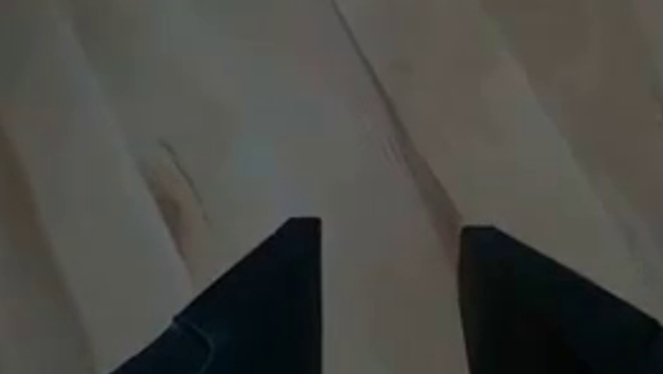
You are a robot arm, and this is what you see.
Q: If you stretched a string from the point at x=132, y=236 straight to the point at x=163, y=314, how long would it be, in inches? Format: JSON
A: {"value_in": 1.2}
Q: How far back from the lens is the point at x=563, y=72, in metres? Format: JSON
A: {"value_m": 0.288}
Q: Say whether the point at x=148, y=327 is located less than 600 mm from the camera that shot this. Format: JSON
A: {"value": true}
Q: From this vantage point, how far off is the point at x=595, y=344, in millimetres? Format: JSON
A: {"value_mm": 73}
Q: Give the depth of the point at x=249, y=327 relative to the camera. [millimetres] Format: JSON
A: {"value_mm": 75}
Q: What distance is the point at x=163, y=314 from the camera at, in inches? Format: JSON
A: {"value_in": 11.7}
